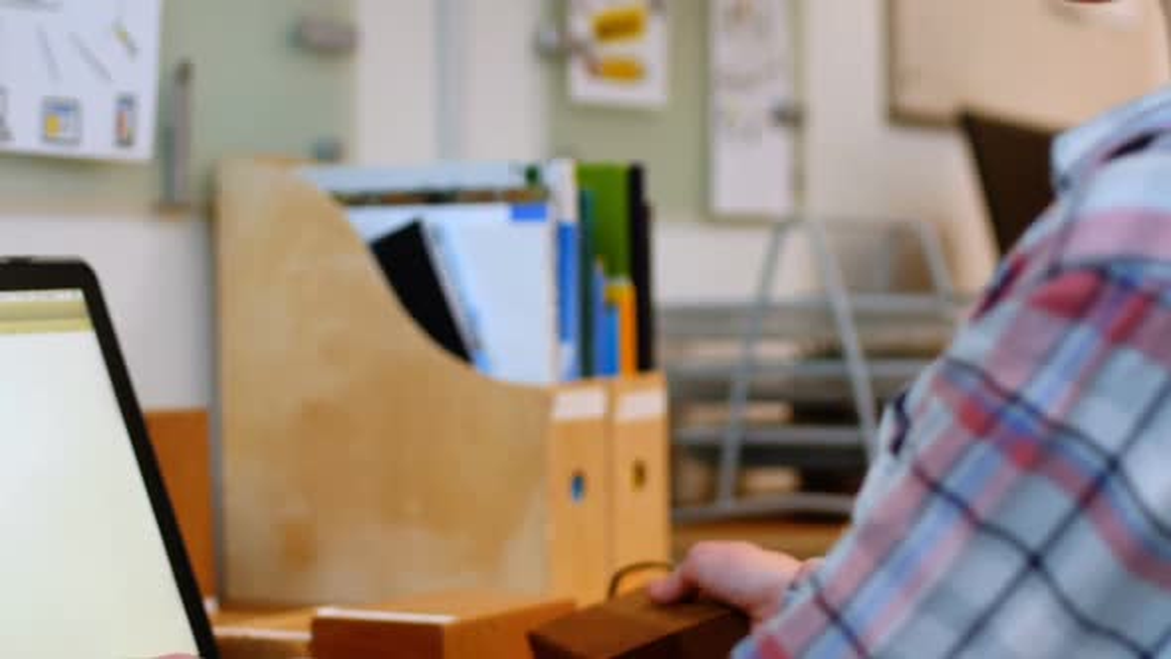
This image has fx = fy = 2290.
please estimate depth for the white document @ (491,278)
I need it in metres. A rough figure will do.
About 1.55 metres.

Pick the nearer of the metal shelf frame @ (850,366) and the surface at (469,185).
The surface at (469,185).

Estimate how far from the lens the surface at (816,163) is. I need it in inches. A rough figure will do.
About 91 inches.

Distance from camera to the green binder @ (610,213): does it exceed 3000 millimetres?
No.

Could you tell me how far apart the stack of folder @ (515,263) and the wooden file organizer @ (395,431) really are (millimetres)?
About 140 millimetres.

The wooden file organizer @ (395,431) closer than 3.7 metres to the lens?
Yes.

